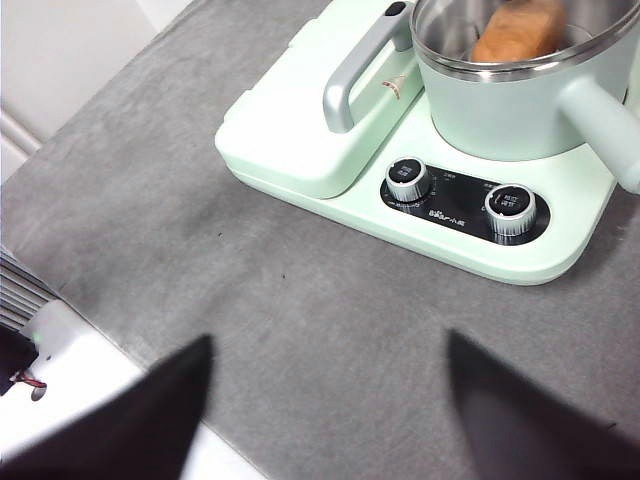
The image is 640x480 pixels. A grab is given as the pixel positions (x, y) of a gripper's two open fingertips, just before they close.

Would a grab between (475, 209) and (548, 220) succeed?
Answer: Yes

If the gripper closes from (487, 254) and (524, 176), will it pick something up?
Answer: No

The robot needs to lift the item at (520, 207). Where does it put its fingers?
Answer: [[470, 217], [552, 211]]

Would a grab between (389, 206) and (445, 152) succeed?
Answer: No

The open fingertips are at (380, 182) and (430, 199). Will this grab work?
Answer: Yes

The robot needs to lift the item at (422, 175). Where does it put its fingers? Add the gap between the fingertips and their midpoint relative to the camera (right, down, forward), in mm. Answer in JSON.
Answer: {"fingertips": [[394, 153], [429, 216]], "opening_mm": 77, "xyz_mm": [69, -46, 372]}

